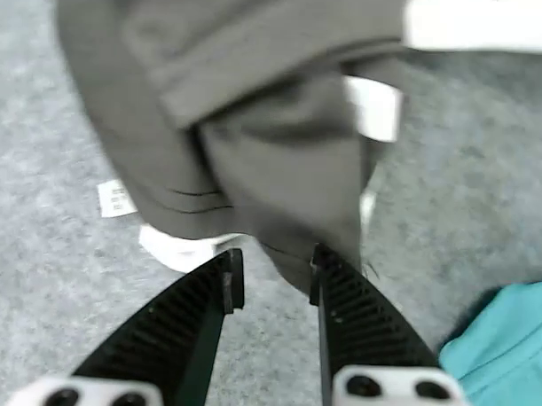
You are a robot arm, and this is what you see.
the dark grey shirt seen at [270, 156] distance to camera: 0.127 m
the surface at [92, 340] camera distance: 0.194 m
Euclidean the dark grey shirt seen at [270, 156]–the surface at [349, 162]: 0.025 m
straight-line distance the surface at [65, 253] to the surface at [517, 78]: 0.210 m
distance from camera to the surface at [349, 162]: 0.124 m
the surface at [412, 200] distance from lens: 0.181 m
